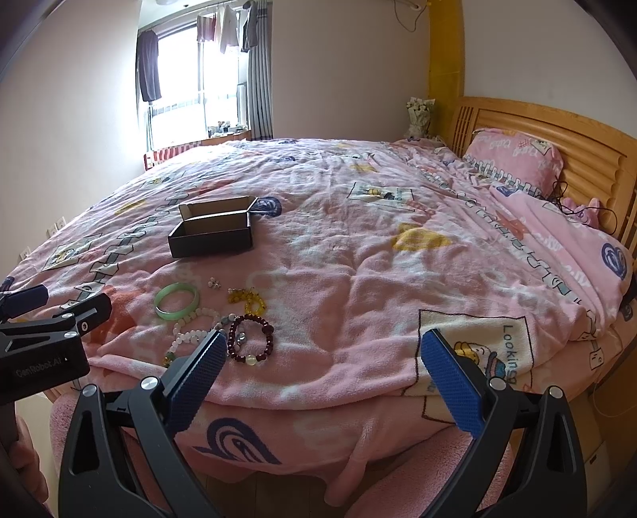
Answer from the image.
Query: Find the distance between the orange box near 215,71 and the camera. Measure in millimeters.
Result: Not found
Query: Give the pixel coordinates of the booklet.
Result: Can't see any booklet
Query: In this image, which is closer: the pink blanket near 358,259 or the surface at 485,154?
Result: pink blanket near 358,259
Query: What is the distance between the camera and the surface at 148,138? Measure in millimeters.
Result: 2363
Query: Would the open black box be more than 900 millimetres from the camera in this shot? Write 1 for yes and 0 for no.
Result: 0
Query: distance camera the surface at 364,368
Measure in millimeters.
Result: 229
